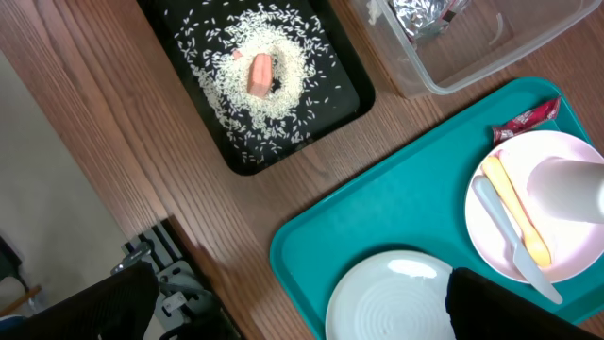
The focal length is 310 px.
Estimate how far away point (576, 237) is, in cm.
37.9
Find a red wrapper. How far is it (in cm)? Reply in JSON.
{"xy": [544, 113], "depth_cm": 36.7}
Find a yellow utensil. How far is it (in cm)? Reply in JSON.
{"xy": [494, 169], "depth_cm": 36.9}
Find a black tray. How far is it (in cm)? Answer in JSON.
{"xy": [349, 104], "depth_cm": 37.9}
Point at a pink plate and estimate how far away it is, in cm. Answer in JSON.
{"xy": [573, 239], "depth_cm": 37.9}
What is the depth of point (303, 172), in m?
0.39
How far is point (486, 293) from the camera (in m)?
0.08
